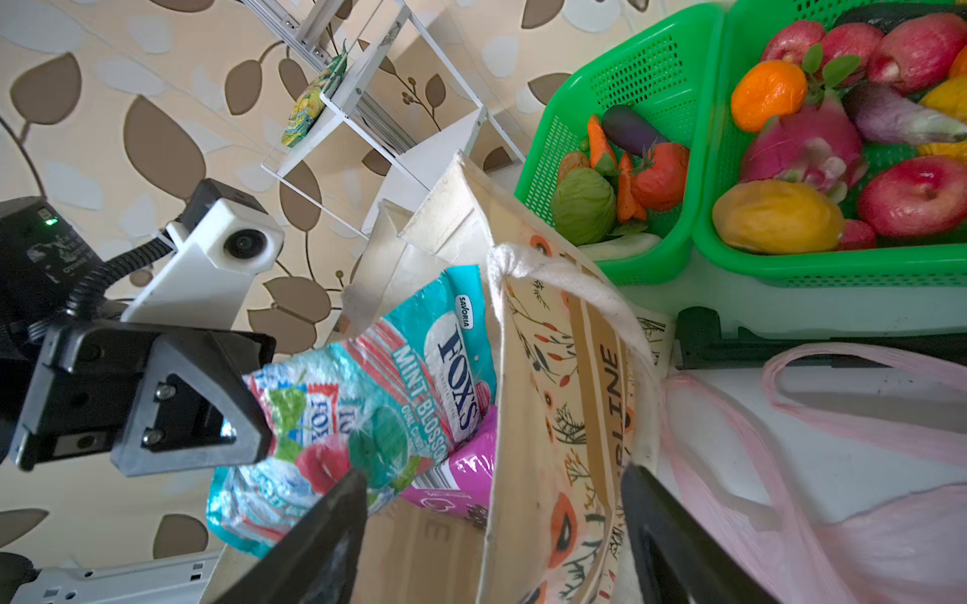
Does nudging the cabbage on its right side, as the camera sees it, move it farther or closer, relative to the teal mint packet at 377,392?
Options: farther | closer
closer
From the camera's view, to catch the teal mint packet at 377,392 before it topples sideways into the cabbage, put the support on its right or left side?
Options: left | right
right
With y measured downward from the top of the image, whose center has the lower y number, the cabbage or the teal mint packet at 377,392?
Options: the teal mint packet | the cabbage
the cabbage
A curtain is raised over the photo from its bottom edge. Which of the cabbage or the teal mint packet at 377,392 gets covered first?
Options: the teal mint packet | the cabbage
the teal mint packet
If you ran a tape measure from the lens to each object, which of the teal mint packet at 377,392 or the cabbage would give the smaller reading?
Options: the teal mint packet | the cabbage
the teal mint packet
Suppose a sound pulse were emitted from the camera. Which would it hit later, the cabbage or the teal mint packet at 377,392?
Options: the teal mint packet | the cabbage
the cabbage
